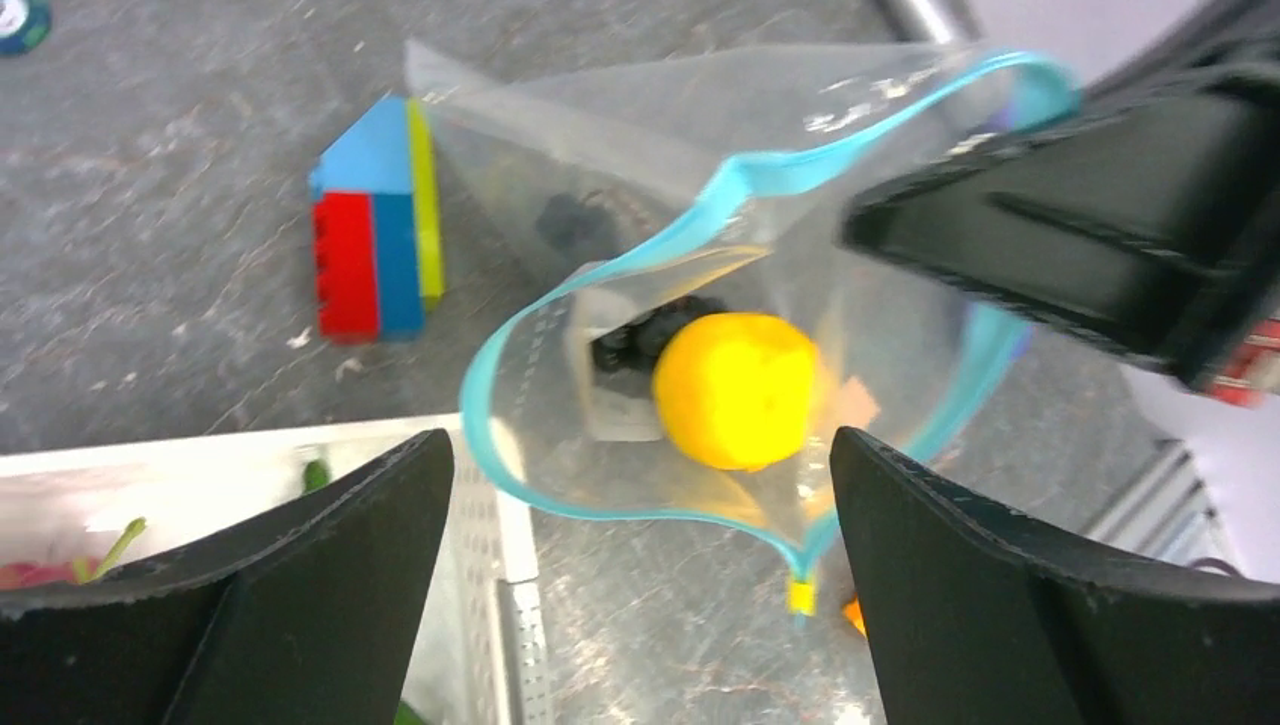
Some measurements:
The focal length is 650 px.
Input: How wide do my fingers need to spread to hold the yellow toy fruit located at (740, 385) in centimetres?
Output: ~6.9 centimeters
